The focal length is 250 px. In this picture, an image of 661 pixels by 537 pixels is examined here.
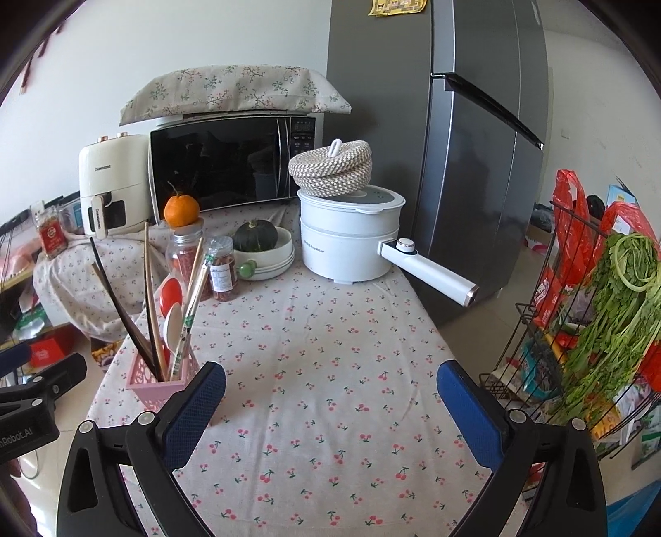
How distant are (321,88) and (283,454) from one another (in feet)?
2.502

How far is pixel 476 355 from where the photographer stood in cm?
77.2

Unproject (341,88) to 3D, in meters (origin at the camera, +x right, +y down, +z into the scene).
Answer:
(0.032, -0.717, 0.694)

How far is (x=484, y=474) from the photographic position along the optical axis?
20.4 cm

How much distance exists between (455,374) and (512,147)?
91.0cm

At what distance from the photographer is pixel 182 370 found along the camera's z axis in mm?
228

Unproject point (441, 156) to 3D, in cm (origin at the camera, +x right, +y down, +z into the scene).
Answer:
(25.0, -30.7, 48.8)

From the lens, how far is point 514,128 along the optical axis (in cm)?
55.5

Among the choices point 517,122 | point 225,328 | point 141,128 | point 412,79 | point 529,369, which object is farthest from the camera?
point 517,122

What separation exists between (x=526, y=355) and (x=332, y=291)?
0.394 metres

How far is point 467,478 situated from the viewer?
0.668 feet

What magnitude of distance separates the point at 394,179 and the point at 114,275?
0.818 meters

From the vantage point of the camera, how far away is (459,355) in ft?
2.515

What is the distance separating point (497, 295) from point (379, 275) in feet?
2.957

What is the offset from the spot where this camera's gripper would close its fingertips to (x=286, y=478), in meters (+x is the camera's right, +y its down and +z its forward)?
(-0.051, 0.168, 0.089)

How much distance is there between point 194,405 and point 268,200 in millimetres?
664

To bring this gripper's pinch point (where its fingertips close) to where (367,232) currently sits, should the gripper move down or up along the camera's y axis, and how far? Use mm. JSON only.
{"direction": "up", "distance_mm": 146}

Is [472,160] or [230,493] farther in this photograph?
[472,160]

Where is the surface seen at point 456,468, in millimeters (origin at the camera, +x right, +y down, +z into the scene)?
(146, 208, 218)

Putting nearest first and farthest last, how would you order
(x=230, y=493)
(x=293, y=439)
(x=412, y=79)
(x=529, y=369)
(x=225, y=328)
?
(x=230, y=493), (x=293, y=439), (x=529, y=369), (x=225, y=328), (x=412, y=79)

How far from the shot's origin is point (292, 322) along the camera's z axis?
0.441 metres

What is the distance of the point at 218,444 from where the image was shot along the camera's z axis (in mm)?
243

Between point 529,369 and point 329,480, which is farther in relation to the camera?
point 529,369

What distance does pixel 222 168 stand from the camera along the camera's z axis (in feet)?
1.798

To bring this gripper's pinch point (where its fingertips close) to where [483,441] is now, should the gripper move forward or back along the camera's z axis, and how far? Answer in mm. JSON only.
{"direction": "back", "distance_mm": 68}

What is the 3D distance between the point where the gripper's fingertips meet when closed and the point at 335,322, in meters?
0.319

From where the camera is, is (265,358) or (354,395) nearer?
(354,395)
